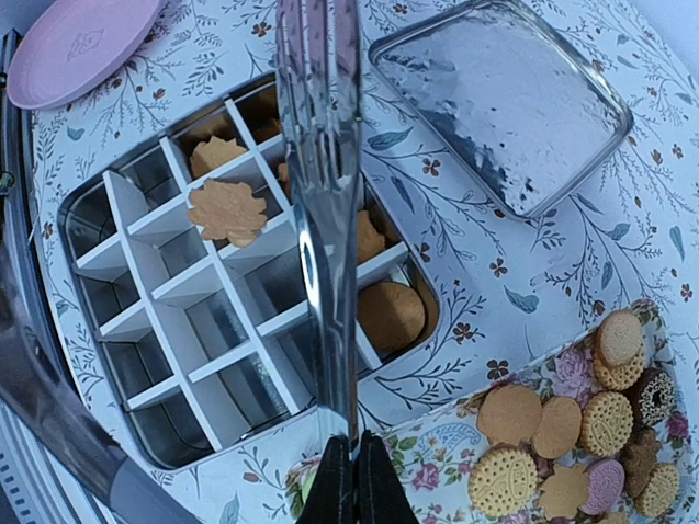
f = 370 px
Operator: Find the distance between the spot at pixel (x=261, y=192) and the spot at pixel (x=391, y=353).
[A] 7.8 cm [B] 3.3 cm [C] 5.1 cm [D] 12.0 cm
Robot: D
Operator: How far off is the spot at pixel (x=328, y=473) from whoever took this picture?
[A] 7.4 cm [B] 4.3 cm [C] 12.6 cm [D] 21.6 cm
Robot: A
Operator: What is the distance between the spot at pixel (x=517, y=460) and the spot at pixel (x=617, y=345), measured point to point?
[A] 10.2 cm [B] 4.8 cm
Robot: A
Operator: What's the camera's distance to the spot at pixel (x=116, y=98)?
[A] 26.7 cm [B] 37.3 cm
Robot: A
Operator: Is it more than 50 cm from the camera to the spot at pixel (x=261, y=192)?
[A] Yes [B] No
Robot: B
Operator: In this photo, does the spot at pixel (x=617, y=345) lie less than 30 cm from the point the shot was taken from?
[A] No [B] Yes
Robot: B
